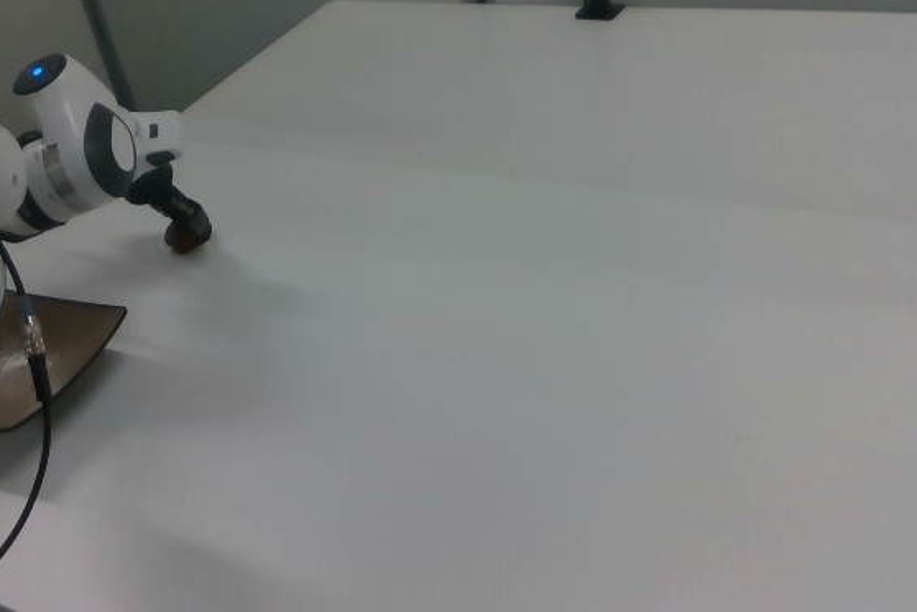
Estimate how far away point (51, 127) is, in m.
1.098
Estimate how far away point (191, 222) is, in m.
1.308
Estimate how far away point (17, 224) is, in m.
1.110
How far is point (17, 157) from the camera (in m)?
0.897
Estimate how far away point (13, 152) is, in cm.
89.4
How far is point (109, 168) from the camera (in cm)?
109.9
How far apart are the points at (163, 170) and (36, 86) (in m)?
0.217
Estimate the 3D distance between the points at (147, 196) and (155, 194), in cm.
1.1
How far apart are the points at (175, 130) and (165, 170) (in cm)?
7.6
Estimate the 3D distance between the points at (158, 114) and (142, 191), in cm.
10.2
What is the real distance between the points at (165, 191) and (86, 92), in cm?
19.6
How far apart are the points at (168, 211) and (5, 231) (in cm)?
25.2
